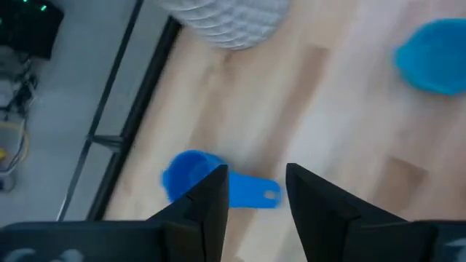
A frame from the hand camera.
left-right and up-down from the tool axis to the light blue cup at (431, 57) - right 15.7 centimetres, then up 4.8 centimetres
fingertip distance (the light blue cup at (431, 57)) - 20.0 centimetres
